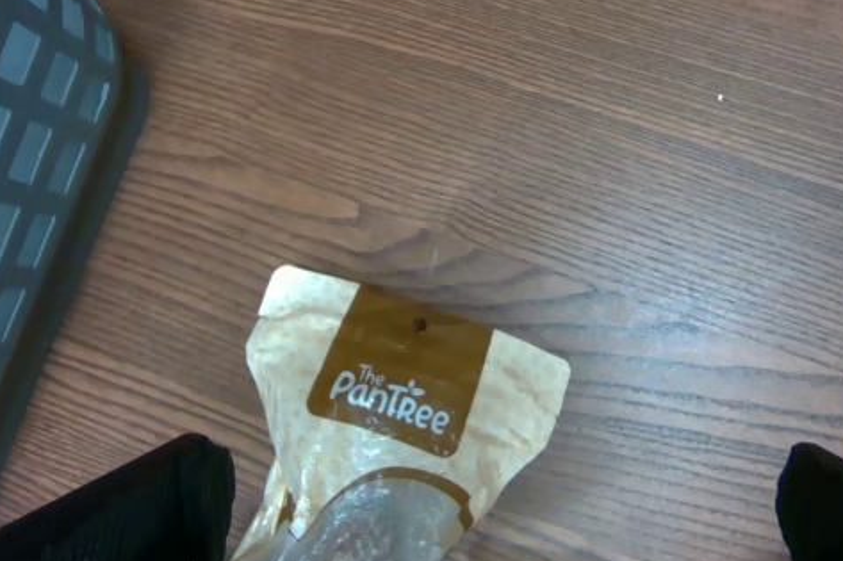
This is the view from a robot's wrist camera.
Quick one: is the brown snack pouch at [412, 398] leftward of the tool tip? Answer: yes
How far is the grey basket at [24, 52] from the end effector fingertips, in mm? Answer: 253 mm
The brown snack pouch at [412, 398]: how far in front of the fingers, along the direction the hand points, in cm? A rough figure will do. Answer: 13 cm
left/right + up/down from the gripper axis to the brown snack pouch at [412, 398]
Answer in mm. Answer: left by 37 mm, then down by 91 mm
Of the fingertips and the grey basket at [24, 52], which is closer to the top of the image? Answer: the grey basket at [24, 52]
